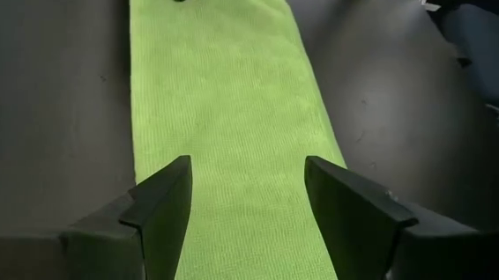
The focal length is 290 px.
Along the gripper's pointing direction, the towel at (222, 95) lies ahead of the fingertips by 12 cm.
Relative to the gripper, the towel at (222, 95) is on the left.
